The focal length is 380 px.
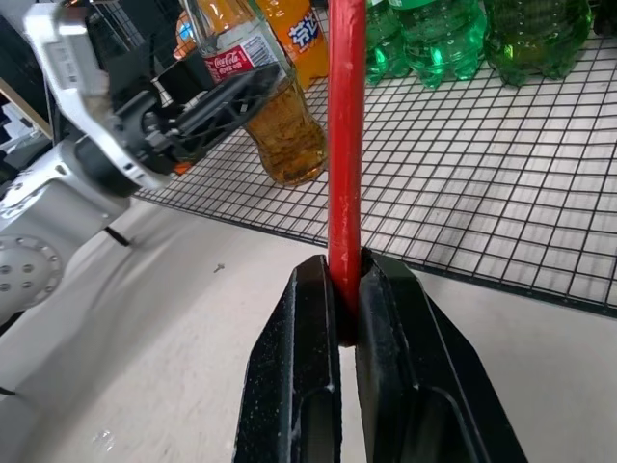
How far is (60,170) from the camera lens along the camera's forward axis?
242 millimetres

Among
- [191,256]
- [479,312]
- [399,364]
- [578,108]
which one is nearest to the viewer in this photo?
[399,364]

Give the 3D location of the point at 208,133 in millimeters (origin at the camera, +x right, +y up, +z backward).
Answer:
(-58, 59, -228)

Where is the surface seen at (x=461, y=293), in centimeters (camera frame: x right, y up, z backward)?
(7.2, -2.9, -17.6)

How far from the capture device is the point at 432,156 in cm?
24.2

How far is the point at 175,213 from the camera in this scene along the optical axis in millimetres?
346

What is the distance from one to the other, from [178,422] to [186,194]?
21.8 centimetres

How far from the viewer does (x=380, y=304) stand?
0.074m

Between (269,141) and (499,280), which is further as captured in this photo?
(269,141)

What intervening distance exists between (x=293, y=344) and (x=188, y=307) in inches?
8.06

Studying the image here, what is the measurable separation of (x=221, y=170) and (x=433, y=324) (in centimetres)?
31.9

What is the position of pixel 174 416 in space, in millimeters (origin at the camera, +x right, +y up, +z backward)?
(-70, -98, -201)

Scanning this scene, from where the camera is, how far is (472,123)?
246 millimetres

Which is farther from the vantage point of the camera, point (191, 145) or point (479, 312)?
point (191, 145)

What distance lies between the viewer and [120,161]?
0.232 metres

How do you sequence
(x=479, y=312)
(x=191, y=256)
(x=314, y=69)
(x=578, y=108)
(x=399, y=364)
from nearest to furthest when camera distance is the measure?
(x=399, y=364) < (x=479, y=312) < (x=578, y=108) < (x=191, y=256) < (x=314, y=69)

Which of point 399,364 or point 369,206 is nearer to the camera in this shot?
point 399,364

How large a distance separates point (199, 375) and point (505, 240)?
17.6 centimetres

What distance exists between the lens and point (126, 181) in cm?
25.3

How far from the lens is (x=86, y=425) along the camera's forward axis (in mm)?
224

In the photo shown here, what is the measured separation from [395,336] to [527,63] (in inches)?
9.34

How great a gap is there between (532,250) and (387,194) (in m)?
0.090

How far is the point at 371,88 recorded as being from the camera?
13.17 inches
